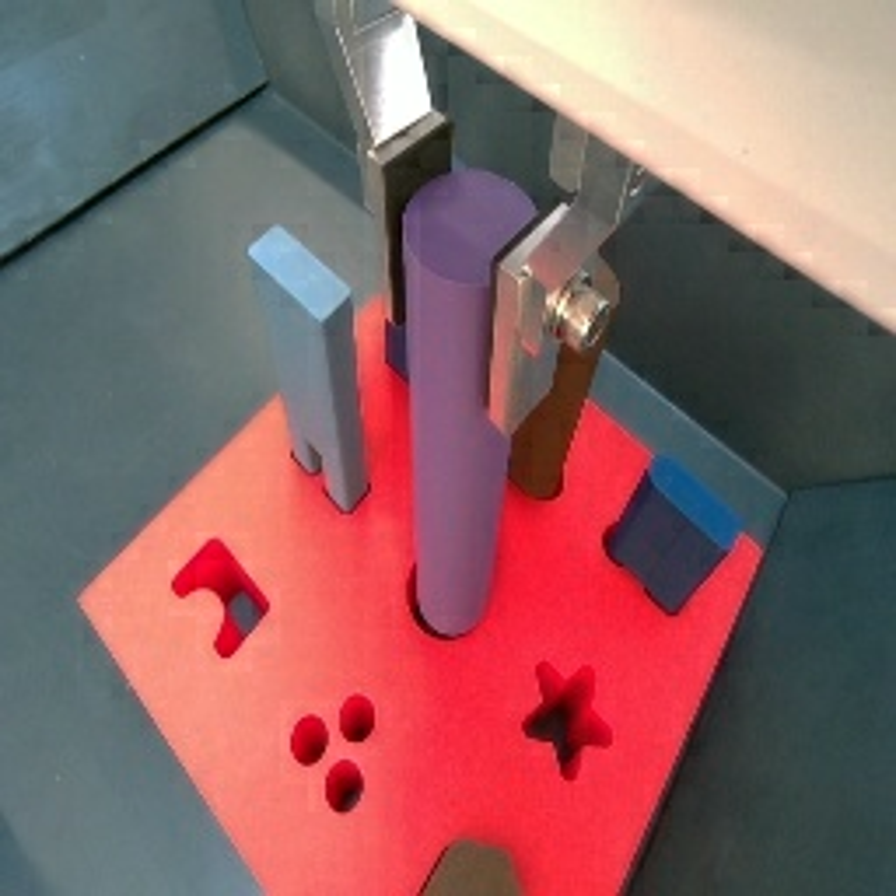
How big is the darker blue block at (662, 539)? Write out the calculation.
Actual size: about 4.7 cm
Opposite edges: (634, 572), (705, 491)
Size in the image = sqrt((705 - 634)^2 + (572 - 491)^2) = 108 px
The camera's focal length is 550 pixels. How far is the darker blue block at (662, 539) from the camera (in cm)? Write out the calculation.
Depth = focal length * actual size / size in the image = 550 * 4.7 / 108 = 23.9 cm
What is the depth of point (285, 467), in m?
0.28
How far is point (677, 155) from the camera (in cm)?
6.7
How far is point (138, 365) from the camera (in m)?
0.36
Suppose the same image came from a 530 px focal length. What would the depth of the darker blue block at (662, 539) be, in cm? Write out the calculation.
Depth = focal length * actual size / size in the image = 530 * 4.7 / 108 = 23.1 cm
